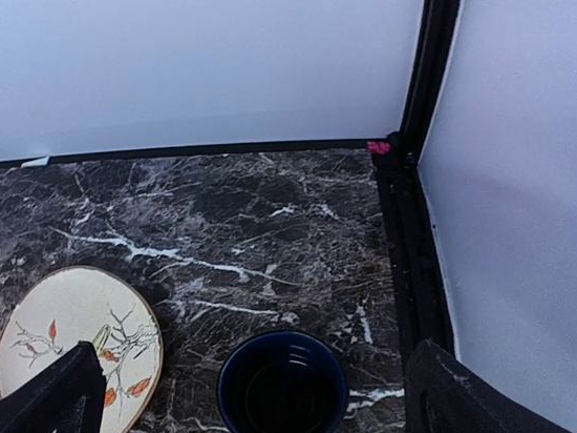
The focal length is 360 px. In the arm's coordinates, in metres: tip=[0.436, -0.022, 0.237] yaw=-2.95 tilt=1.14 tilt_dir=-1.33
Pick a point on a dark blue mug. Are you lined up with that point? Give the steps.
Dark blue mug: at (282, 385)
Where the gripper would land if it went straight down: (281, 413)
Gap right in the picture ≈ 0.002 m
Gap up in the picture ≈ 0.024 m
Picture right, in the arm's axes = (cos(yaw), sin(yaw)) = (cos(-2.95), sin(-2.95)) = (-0.982, -0.190)
Picture up, in the arm's axes = (-sin(yaw), cos(yaw)) = (0.190, -0.982)
Move = gap right × picture right + gap up × picture up = 0.002 × (-0.982, -0.190) + 0.024 × (0.190, -0.982) = (0.003, -0.024) m
Goal = tip + move = (0.436, -0.022) + (0.003, -0.024) = (0.439, -0.046) m
Length of the move = √(0.003² + (-0.024)²) = 0.024 m
Lined up (within 0.02 m)? 0.024 ≥ 0.02, so no
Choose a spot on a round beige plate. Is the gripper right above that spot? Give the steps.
Round beige plate: at (80, 303)
Where the gripper would land if it went straight down: (281, 413)
Gap right in the picture ≈ -0.212 m
Gap up in the picture ≈ 0.102 m
Picture right, in the arm's axes = (cos(yaw), sin(yaw)) = (cos(-2.95), sin(-2.95)) = (-0.982, -0.190)
Picture up, in the arm's axes = (-sin(yaw), cos(yaw)) = (0.190, -0.982)
Move = gap right × picture right + gap up × picture up = -0.212 × (-0.982, -0.190) + 0.102 × (0.190, -0.982) = (0.228, -0.060) m
Goal = tip + move = (0.436, -0.022) + (0.228, -0.060) = (0.664, -0.082) m
Length of the move = √(0.228² + (-0.060)²) = 0.236 m
Lined up (within 0.02 m)? 0.236 ≥ 0.02, so no
